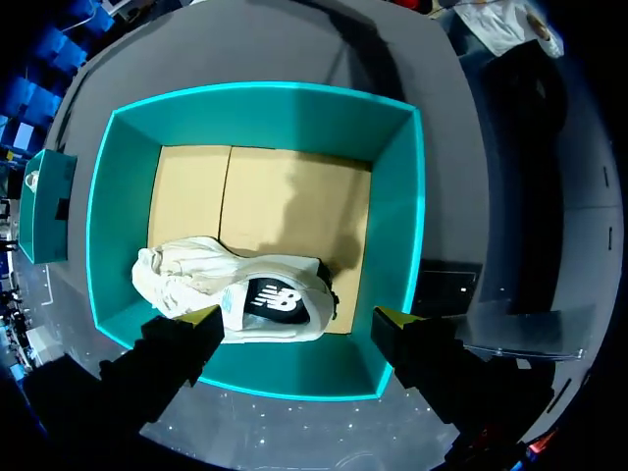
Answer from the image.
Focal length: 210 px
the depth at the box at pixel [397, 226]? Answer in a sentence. The depth is 19.5 centimeters.
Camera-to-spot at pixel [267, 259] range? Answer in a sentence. The camera is 26.7 centimeters from the spot at pixel [267, 259].
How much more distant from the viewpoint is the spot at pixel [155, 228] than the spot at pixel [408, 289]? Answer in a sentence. My estimate is 12.6 centimeters.
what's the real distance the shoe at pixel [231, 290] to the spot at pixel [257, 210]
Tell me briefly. Roughly 13.6 centimeters in a straight line.
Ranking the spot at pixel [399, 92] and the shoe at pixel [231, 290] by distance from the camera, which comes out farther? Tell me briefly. Farther: the spot at pixel [399, 92]
